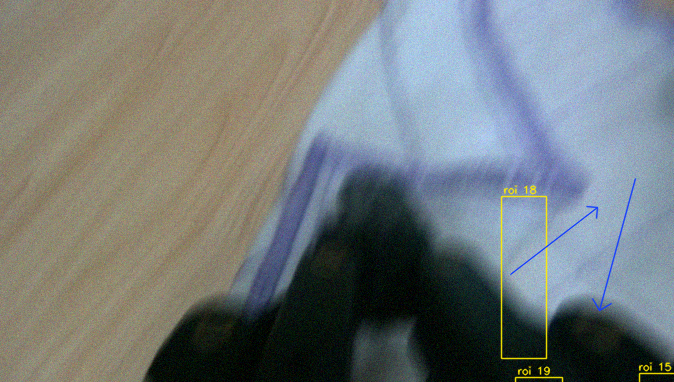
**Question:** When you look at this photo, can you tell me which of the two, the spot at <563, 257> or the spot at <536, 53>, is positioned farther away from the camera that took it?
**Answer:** the spot at <536, 53>

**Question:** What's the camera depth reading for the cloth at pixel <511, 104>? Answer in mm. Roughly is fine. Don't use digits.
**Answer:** one hundred thirty millimetres

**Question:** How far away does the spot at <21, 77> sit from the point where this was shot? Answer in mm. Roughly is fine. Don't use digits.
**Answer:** one hundred eighty-five millimetres

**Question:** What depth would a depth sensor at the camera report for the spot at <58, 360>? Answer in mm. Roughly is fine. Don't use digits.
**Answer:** one hundred eighteen millimetres

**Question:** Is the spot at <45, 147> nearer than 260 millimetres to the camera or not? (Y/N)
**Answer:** Y

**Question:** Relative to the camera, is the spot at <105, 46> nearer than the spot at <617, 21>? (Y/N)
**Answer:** N

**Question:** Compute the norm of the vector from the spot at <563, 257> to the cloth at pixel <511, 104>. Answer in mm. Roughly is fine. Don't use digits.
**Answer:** fifty-eight millimetres

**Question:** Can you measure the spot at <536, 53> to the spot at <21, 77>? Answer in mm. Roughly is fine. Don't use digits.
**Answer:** two hundred fifty-five millimetres

